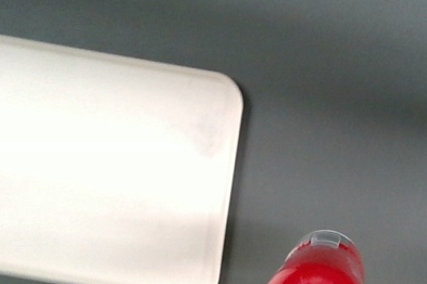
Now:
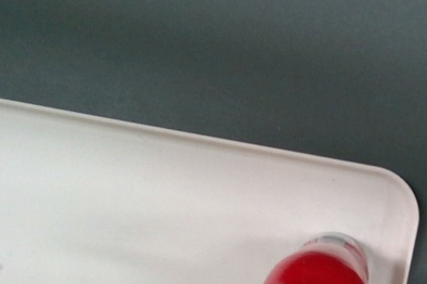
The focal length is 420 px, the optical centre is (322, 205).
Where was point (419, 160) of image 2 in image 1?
[243, 70]
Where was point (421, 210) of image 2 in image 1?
[245, 102]
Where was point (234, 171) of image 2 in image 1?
[122, 78]
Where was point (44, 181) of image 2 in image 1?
out of view
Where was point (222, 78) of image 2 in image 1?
[109, 14]
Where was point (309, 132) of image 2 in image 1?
[170, 51]
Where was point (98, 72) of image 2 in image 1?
[20, 8]
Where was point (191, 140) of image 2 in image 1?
[92, 57]
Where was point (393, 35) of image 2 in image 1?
out of view
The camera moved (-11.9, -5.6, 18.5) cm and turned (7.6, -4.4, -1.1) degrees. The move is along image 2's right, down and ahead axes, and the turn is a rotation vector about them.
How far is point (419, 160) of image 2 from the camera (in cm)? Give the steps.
In image 1: (243, 70)
Lens distortion: small
With the camera's turn undone = (243, 70) rotated by (-7.6, 4.4, 1.1) degrees = (280, 129)
Disparity in x = 280 − 419 = -139 px
Pixels from centre = 280 − 322 = -42 px
Depth = (focal length × move right − pixels from centre × move ahead) ÷ disparity = (420 × (-11.9) − (-42) × 18.5) ÷ (-139) = (-4998 − (-777)) ÷ (-139) = -4221 ÷ (-139) = 30.4 cm
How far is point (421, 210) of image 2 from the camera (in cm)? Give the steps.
In image 1: (245, 102)
Lens distortion: small
With the camera's turn undone = (245, 102) rotated by (-7.6, 4.4, 1.1) degrees = (281, 159)
Disparity in x = 281 − 421 = -140 px
Pixels from centre = 281 − 322 = -41 px
Depth = (focal length × move right − pixels from centre × move ahead) ÷ disparity = (420 × (-11.9) − (-41) × 18.5) ÷ (-140) = (-4998 − (-758.5)) ÷ (-140) = -4239.5 ÷ (-140) = 30.3 cm
